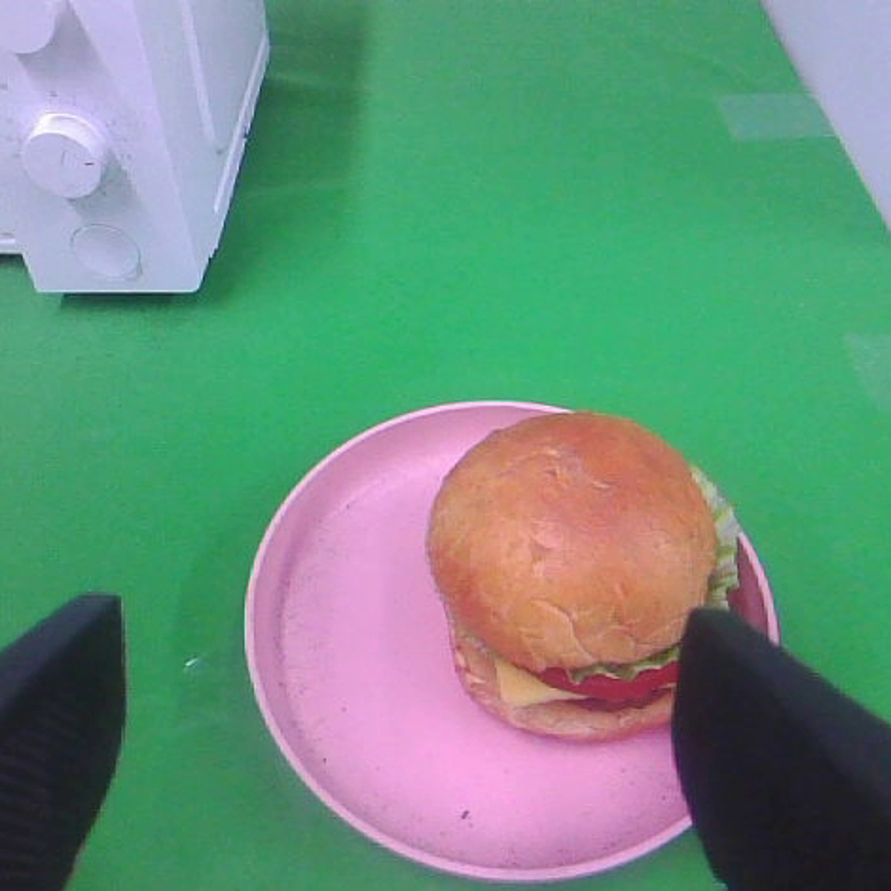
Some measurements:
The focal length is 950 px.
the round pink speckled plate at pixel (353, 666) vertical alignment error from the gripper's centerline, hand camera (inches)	down 6
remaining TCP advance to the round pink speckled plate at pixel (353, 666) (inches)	9
